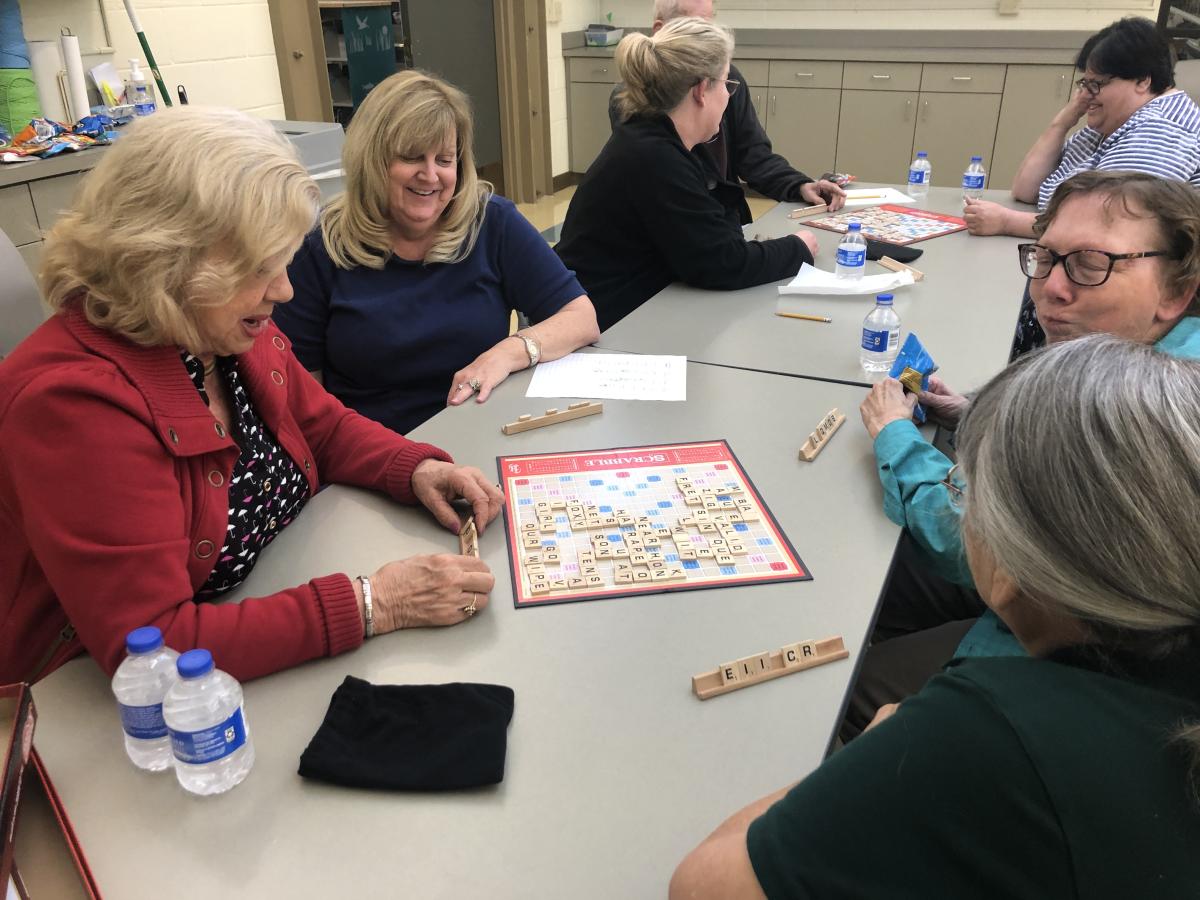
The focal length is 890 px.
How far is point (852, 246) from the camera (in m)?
2.443
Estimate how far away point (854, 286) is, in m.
2.408
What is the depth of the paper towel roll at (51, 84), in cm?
289.8
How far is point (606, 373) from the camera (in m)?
1.882
